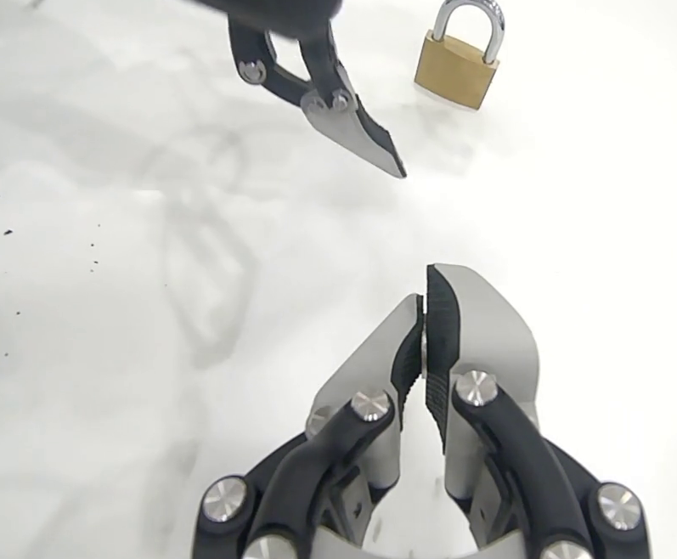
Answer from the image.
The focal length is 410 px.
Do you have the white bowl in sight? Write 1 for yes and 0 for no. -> 0
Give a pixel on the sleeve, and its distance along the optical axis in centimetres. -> I don't see the sleeve anywhere in the frame.
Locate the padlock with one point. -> x=459, y=63
